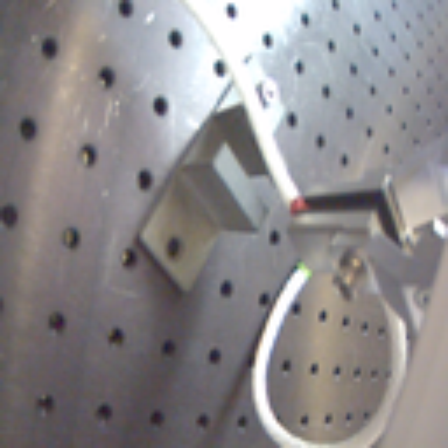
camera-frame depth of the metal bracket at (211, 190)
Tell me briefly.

5.7 inches from the camera.

